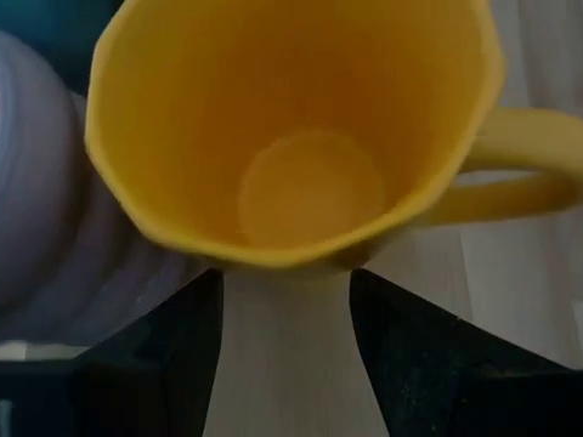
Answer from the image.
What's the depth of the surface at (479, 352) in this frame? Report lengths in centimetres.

Approximately 6.5 centimetres.

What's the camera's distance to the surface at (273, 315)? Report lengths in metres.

Approximately 0.150 metres.

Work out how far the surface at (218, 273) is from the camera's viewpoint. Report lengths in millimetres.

Approximately 101 millimetres.

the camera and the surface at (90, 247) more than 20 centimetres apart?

No.

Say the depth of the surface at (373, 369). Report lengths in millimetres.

Approximately 93 millimetres.

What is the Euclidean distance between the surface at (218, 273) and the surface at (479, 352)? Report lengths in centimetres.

Approximately 6.1 centimetres.

